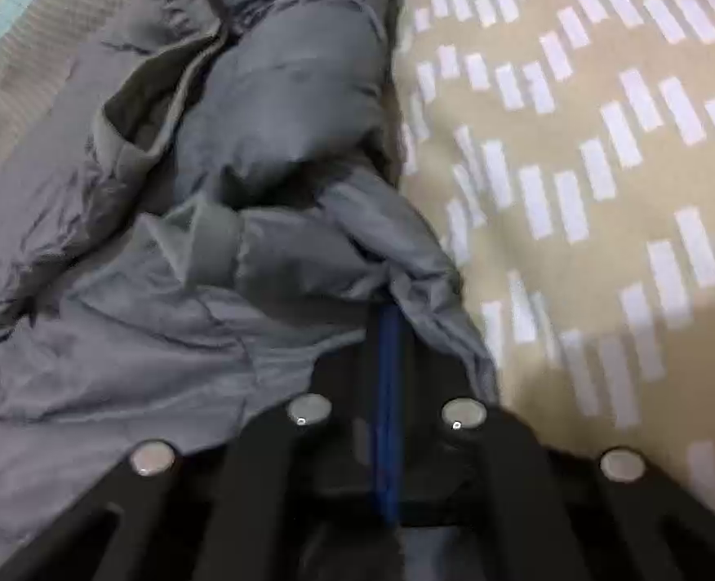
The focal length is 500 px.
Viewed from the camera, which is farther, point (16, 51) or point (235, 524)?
point (16, 51)

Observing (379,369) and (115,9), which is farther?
(115,9)

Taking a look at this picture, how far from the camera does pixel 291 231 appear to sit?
0.12m

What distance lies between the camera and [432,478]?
81 mm

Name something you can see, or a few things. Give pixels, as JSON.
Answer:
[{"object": "jacket", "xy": [262, 88]}]

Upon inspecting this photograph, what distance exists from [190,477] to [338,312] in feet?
0.18

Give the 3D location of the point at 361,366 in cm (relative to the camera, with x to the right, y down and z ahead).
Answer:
(0.1, 1.6, 10.4)

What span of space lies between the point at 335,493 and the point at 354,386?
0.03 meters

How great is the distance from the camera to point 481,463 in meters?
0.08

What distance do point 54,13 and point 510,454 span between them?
0.60 m

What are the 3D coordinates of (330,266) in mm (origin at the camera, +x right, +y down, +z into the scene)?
(-6, -5, 116)

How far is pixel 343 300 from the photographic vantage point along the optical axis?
0.12 meters

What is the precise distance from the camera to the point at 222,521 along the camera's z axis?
0.07 m

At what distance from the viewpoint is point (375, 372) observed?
101mm

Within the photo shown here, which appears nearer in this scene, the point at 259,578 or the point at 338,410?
the point at 259,578

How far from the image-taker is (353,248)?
0.12 m

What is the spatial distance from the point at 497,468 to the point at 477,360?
0.114 feet

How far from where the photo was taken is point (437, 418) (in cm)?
9.0
